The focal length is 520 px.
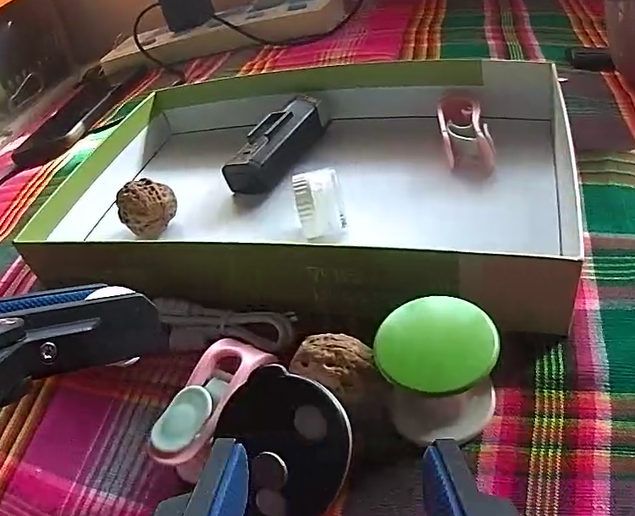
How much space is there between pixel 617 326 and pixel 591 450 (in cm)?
4.9

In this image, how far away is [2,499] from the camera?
0.521 feet

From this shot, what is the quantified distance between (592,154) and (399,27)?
0.251 metres

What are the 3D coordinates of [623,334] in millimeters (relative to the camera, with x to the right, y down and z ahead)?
(103, 23, 153)

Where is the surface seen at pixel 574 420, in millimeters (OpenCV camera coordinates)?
(77, 47, 136)

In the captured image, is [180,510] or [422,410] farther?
[422,410]

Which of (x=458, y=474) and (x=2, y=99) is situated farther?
(x=2, y=99)

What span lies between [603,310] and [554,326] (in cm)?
2.3

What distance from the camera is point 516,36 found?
0.365 meters

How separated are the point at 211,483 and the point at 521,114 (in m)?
0.239

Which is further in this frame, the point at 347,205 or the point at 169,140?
the point at 169,140

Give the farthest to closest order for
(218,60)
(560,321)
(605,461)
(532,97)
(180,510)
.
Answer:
1. (218,60)
2. (532,97)
3. (560,321)
4. (605,461)
5. (180,510)

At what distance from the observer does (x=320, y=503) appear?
12.8 centimetres

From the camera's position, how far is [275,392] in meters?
0.135

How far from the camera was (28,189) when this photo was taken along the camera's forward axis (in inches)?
14.00

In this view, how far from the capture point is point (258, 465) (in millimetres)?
132

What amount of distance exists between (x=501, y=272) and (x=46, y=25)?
2.204 feet

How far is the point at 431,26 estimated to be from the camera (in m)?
0.410

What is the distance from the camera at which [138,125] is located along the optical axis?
30.4 centimetres

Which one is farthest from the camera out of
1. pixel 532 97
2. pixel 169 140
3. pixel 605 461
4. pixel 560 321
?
pixel 169 140

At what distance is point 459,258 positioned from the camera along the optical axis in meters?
0.149

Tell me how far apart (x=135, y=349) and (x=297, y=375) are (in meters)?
0.048

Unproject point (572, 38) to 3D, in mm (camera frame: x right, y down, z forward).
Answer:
(197, -179, 351)
